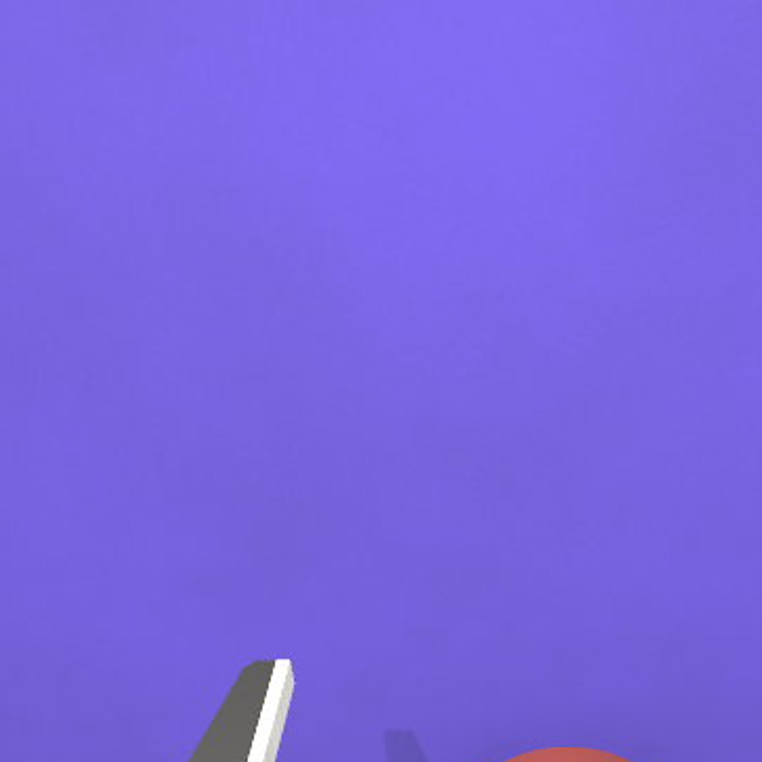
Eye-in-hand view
> Estimate how much forward motion is left before the fingertips draw even with the spot at (357, 653).
2.2 centimetres
> Fingertips to the spot at (171, 435), what's the distance?
6.5 centimetres
> Does aligning the hand with the spot at (357, 653) involve moving right? Write 1 for yes and 0 for no.
0
